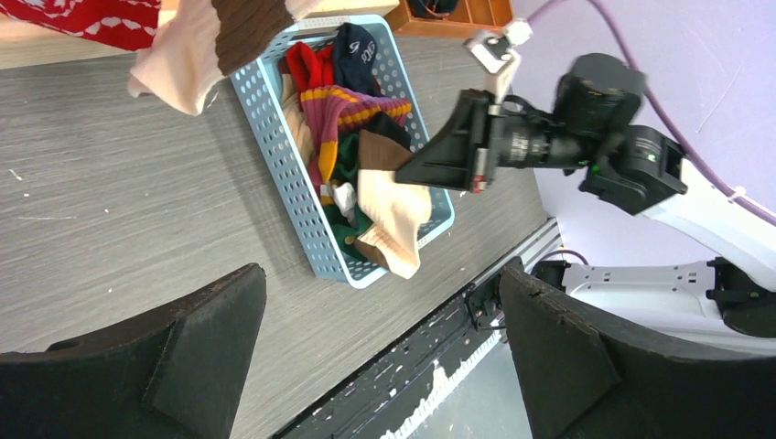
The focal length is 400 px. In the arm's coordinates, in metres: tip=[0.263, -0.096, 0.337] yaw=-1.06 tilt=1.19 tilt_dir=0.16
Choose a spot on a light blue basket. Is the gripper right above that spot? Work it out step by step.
Light blue basket: at (257, 82)
Going straight down, the gripper lands at: (171, 286)
Offset right in the image ≈ 0.047 m
Offset up in the image ≈ 0.208 m
Image right, in the arm's axes = (cos(yaw), sin(yaw)) = (cos(-1.06), sin(-1.06)) = (0.489, -0.872)
Image up, in the arm's axes = (-sin(yaw), cos(yaw)) = (0.872, 0.489)
Move = offset right × image right + offset up × image up = 0.047 × (0.489, -0.872) + 0.208 × (0.872, 0.489) = (0.204, 0.061) m
New position = tip + move = (0.263, -0.096) + (0.204, 0.061) = (0.467, -0.035) m
Distance to move = √(0.204² + 0.061²) = 0.213 m
Lined up (within 0.02 m)? 0.213 ≥ 0.02, so no
